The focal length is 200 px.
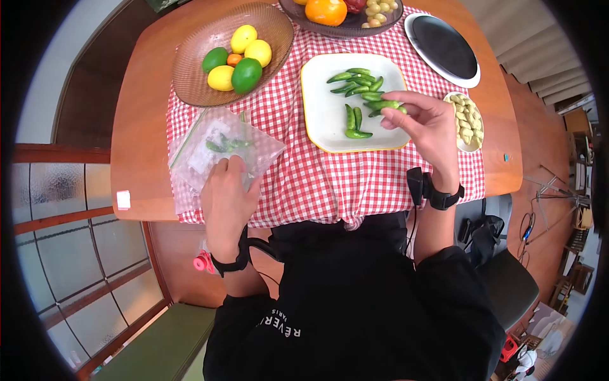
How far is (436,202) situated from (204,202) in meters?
0.354

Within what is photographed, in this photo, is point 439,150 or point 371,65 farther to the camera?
point 371,65

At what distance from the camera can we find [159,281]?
122.9cm

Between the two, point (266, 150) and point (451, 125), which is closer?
point (451, 125)

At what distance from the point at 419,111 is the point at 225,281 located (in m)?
0.428

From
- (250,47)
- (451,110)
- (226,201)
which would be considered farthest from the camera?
(250,47)

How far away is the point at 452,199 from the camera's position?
0.243 metres

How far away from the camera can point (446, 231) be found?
0.294 meters

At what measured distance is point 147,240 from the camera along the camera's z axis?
47.90 inches

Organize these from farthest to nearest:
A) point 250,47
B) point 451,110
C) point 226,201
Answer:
1. point 250,47
2. point 226,201
3. point 451,110

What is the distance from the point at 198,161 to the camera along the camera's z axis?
352mm

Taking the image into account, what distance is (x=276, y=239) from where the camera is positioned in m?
0.574

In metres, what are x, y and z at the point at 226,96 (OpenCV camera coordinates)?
(-0.177, -0.195, 0.344)

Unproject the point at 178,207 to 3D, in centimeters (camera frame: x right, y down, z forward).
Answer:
(-29.6, 4.0, 36.0)

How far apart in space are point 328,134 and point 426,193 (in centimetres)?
20.0

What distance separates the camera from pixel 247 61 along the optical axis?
279mm

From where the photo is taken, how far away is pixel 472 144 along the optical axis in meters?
0.336

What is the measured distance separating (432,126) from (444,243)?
0.768 ft

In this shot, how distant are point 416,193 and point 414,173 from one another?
0.127 feet

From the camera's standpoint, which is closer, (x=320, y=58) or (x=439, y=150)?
(x=439, y=150)

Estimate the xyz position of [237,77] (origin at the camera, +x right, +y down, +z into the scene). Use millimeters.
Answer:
(-131, -201, 289)

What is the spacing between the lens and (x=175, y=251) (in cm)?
140.2

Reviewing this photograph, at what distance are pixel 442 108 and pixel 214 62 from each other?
0.421 m
